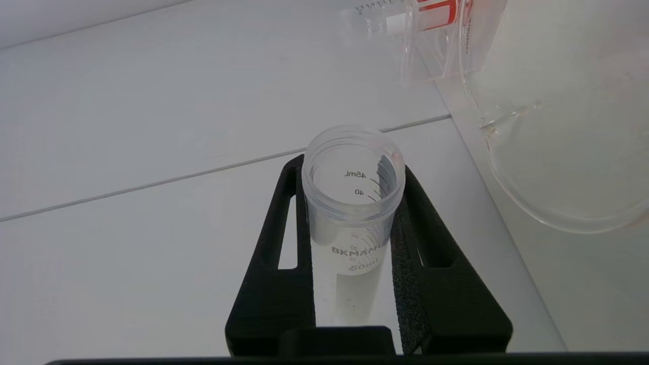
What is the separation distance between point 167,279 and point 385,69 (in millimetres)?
376

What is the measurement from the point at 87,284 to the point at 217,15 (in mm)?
447

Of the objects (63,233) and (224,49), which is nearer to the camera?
(63,233)

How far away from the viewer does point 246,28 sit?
52.8 centimetres

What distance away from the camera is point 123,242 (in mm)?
381

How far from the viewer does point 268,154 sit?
40.9 centimetres

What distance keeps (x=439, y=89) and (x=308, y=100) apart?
16.9cm

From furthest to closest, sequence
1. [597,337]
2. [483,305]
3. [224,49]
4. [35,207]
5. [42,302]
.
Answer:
[224,49] → [35,207] → [42,302] → [597,337] → [483,305]

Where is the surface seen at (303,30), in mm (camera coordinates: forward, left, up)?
(509, 28, 234)

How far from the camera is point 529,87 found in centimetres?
25.1

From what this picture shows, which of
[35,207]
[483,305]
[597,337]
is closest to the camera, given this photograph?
[483,305]

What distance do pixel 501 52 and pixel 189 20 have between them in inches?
19.68

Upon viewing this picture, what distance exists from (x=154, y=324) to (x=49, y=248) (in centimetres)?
18.2

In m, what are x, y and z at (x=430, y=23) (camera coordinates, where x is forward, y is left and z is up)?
(0.256, -0.086, 0.124)

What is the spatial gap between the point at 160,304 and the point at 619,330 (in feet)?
1.285

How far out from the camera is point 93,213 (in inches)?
15.91

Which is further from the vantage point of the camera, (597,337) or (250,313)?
(597,337)

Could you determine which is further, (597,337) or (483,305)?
(597,337)

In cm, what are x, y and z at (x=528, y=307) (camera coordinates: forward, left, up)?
(29.2, -18.6, -11.5)

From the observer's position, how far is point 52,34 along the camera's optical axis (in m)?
0.582

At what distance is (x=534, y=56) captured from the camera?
0.236 meters

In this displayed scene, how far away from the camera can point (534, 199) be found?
0.286m

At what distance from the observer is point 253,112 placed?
0.444m
